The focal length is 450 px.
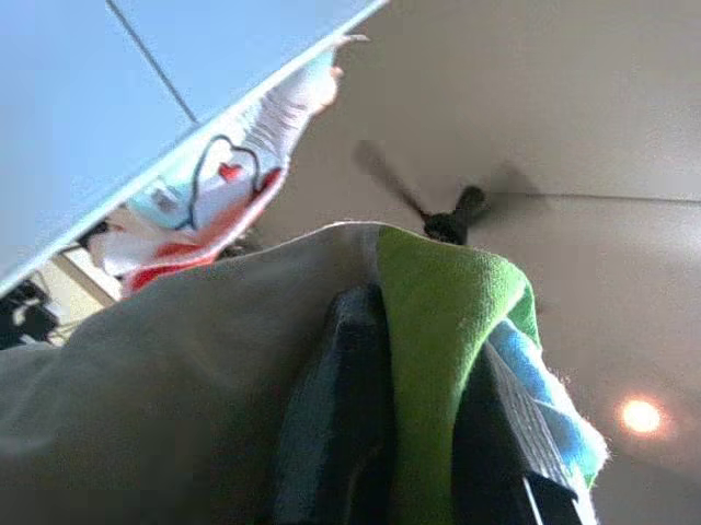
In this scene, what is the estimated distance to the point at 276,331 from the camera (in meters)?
0.092

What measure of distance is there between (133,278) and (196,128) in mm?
196

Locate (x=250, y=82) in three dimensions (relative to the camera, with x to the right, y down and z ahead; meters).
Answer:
(-0.083, -0.150, 0.352)

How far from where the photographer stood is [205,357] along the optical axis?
3.41 inches

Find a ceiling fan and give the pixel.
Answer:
[448, 228]

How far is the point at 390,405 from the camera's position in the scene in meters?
0.062

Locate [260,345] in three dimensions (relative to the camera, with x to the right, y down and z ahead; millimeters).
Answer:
(-19, 15, 90)

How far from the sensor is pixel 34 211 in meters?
0.265

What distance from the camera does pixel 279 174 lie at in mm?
447

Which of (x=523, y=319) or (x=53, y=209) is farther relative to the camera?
(x=53, y=209)

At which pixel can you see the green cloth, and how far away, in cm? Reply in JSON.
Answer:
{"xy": [432, 360], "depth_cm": 6.5}

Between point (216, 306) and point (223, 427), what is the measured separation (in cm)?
3.1

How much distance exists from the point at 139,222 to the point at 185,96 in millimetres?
128

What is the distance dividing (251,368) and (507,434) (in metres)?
0.048

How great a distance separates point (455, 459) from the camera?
0.200ft

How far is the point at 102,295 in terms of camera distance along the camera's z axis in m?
0.932

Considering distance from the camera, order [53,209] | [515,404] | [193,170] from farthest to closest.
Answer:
[193,170] > [53,209] > [515,404]

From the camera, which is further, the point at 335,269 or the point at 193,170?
the point at 193,170

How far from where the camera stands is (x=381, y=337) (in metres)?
0.071
